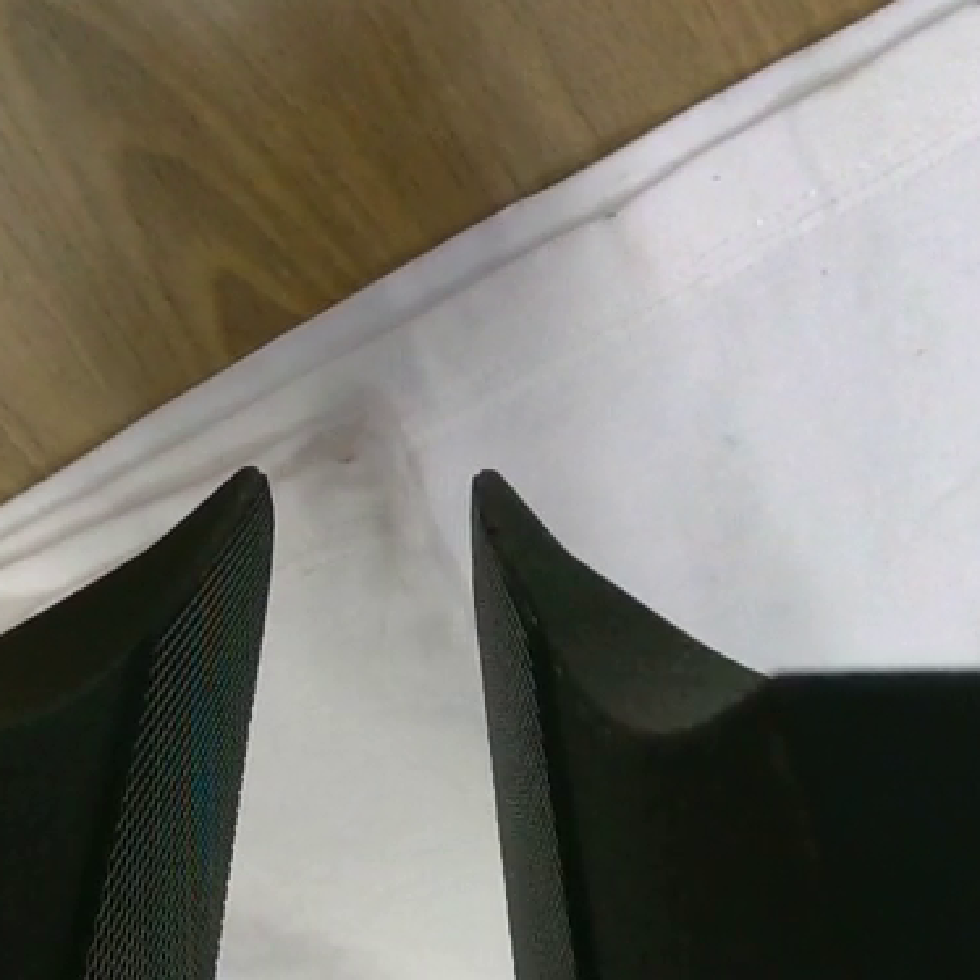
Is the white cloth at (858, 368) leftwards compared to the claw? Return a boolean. false
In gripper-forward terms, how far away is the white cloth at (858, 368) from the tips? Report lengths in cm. 3.4 centimeters from the fingertips.
